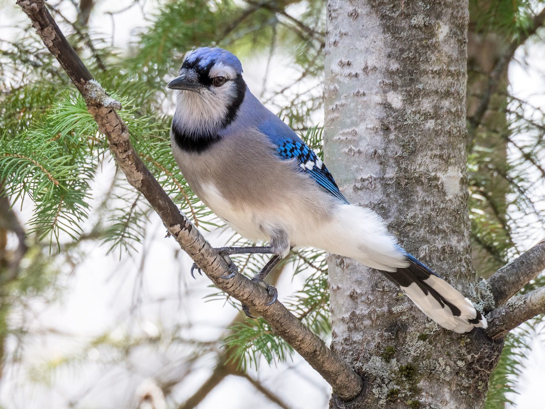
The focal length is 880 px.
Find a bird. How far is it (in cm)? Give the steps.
Location: (284, 186)
Edges: (166, 86), (461, 332)
Size in the image = sqrt((461 - 166)^2 + (332 - 86)^2) = 384 px
Real size: about 25.0 cm
Distance from the camera = focal length * real size / size in the image = 880 * 25.0 / 384 = 57.3 cm
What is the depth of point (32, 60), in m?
0.648
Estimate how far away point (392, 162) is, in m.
0.577
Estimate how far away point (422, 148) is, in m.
0.577
